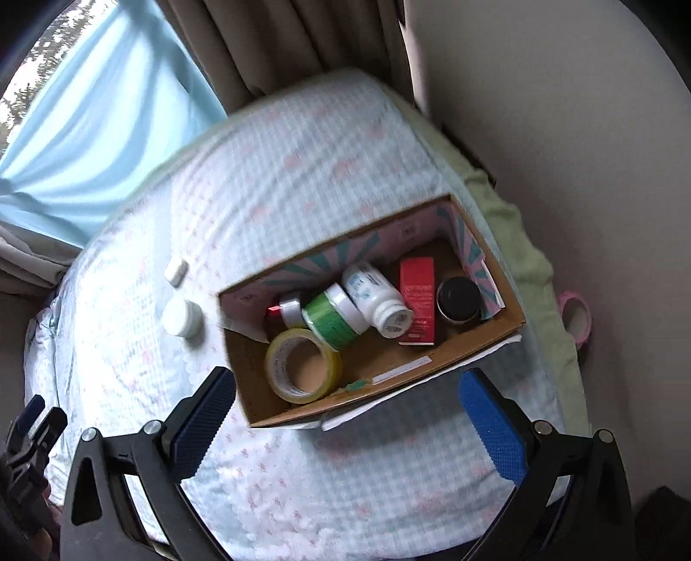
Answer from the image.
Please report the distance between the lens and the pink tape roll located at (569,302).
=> Approx. 36.7 centimetres.
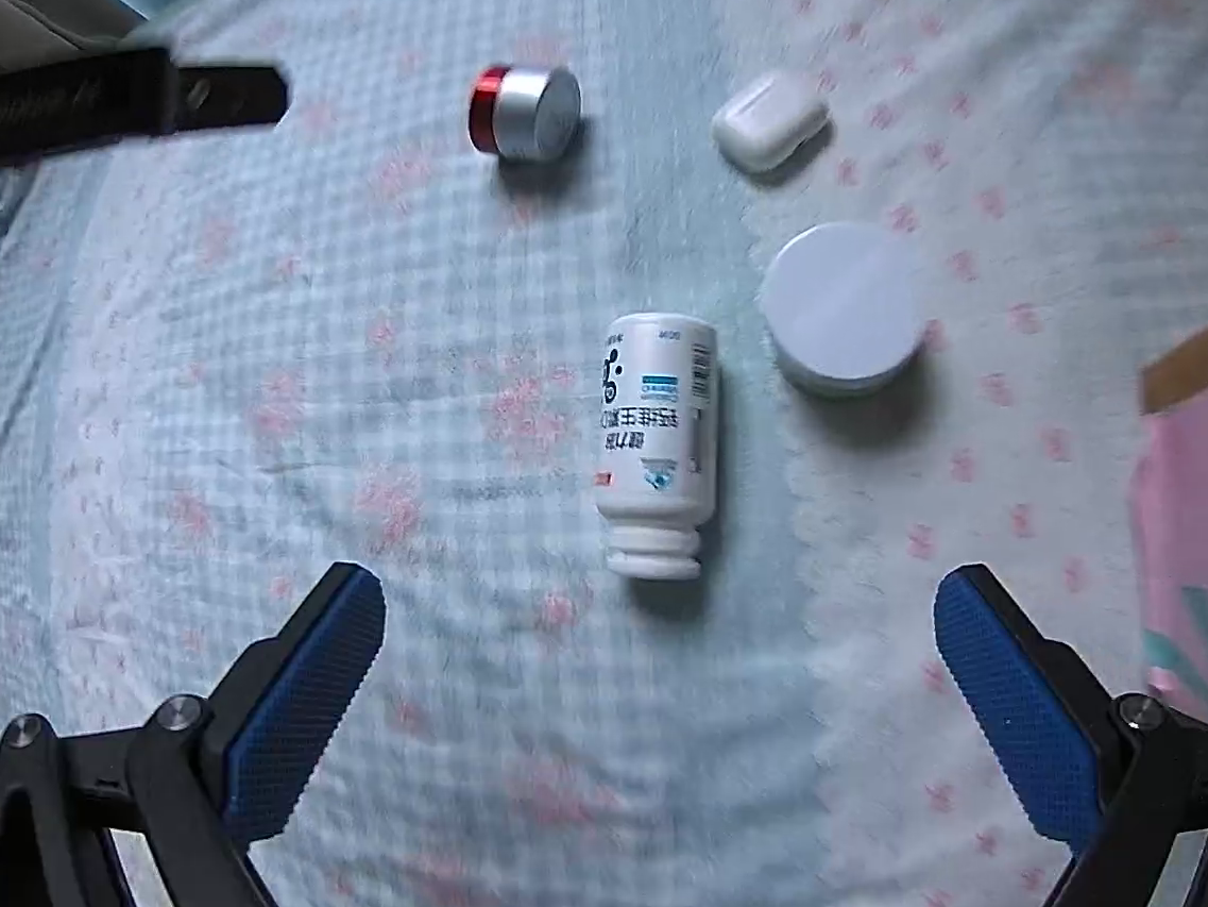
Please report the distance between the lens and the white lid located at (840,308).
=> Approx. 25.3 centimetres.
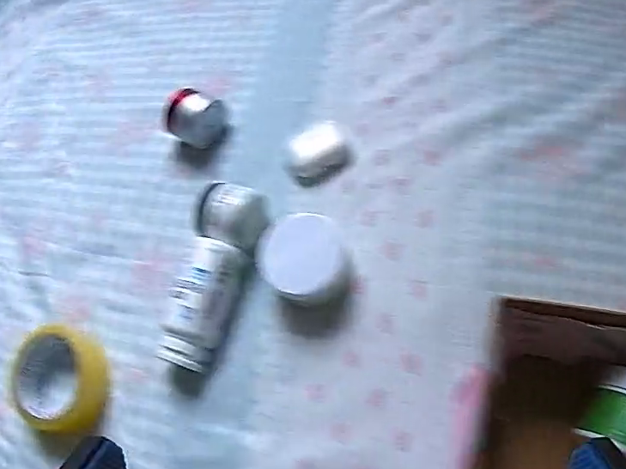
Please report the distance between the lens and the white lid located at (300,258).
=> Approx. 40.8 centimetres.
